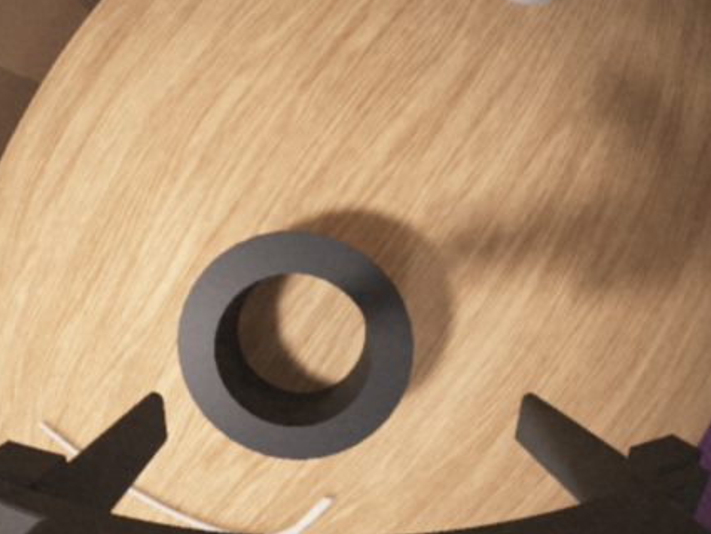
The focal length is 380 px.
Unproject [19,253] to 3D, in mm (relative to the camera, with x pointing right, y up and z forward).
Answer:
(-250, 16, 206)

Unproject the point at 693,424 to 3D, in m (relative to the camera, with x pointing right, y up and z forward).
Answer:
(0.334, -0.139, 0.244)

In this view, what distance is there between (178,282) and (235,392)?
0.267ft

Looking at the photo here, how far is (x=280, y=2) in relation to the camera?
209 mm

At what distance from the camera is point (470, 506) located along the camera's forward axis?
0.763 ft

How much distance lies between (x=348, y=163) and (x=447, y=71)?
0.297 ft

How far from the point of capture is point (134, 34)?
20.4 cm

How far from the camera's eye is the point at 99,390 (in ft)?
0.70

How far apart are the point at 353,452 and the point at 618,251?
0.755ft

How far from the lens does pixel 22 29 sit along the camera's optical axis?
284 millimetres

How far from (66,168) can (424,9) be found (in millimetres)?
269

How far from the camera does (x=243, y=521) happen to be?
224 millimetres

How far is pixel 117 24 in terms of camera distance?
0.20m

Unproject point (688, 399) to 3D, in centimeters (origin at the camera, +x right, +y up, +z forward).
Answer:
(31.1, -11.0, 24.1)

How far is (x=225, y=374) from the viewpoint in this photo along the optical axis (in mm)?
178

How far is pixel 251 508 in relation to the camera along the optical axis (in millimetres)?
224
